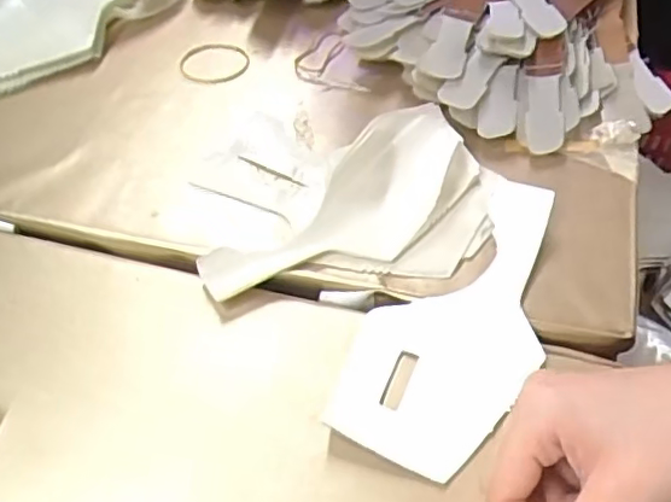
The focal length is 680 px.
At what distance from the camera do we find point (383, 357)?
0.368m

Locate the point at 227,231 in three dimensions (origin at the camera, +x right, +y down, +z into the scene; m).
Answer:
(-0.066, -0.012, 0.414)

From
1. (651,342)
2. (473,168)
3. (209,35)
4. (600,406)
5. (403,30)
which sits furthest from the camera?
(651,342)

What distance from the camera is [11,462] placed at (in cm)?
34.4

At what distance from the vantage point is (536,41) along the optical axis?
443 mm

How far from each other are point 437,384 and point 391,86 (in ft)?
0.728

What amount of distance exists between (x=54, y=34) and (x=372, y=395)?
0.359 m

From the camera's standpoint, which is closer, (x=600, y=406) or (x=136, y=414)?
(x=600, y=406)

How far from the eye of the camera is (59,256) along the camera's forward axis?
0.418 m

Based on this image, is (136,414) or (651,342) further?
(651,342)

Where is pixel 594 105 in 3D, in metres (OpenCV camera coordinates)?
(0.172, -0.096, 0.452)

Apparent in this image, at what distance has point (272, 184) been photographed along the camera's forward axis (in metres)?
0.437

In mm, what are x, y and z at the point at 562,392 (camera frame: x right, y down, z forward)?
(93, 58, 278)

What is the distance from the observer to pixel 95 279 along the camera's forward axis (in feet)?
1.343

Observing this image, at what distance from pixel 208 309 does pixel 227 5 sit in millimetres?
280

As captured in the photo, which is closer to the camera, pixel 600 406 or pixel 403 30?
pixel 600 406

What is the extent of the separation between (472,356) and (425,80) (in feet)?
0.617

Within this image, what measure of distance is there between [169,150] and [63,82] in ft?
0.372

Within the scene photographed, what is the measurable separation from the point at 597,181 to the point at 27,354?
0.357m

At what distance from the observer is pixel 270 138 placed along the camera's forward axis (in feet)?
1.487

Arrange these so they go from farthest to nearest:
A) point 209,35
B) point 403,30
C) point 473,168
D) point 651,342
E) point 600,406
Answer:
point 651,342
point 209,35
point 403,30
point 473,168
point 600,406

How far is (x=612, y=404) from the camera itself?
0.270 meters

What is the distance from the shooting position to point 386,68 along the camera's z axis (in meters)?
0.479
